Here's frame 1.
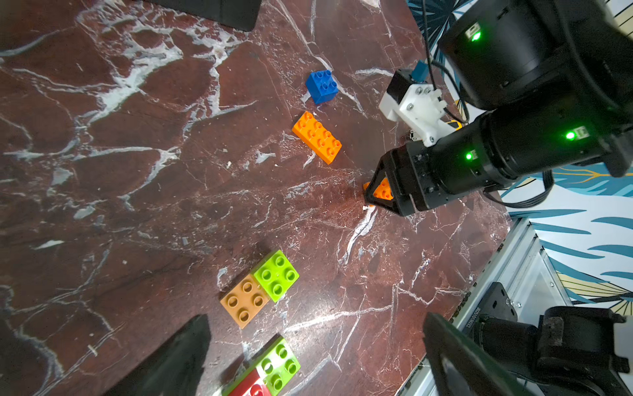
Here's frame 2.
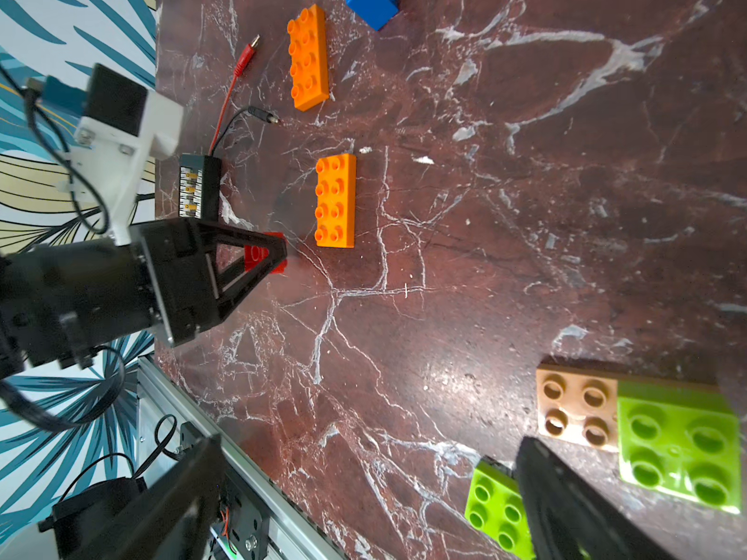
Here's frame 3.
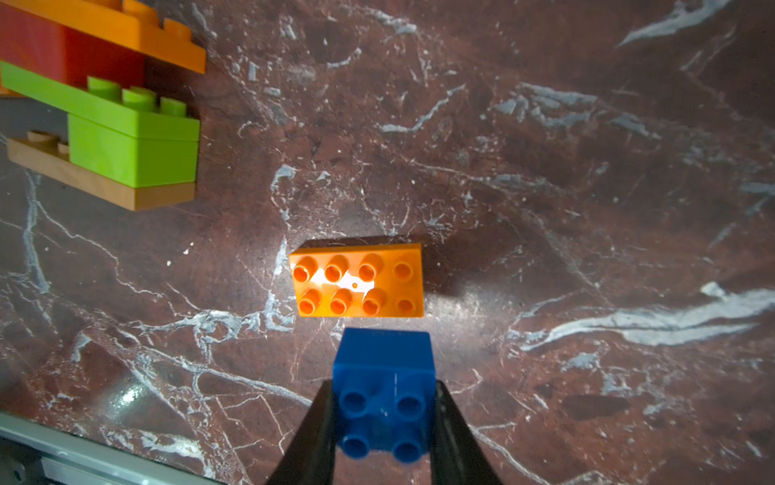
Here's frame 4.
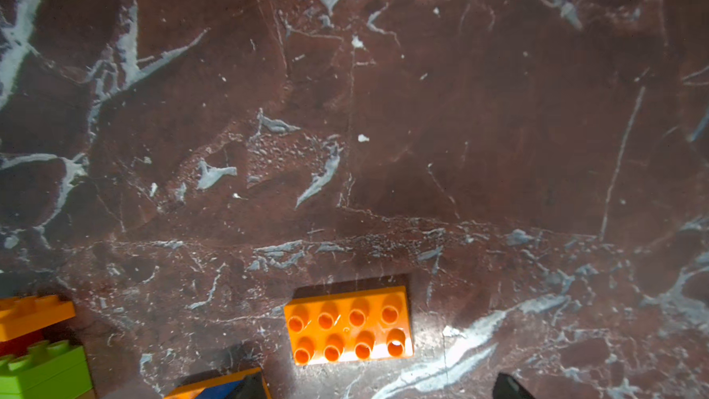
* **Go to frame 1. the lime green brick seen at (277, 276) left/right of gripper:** left
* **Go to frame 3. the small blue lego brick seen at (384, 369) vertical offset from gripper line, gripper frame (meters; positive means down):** -0.017
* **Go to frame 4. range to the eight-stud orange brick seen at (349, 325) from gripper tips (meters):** 0.045
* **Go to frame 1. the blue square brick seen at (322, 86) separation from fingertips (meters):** 0.269
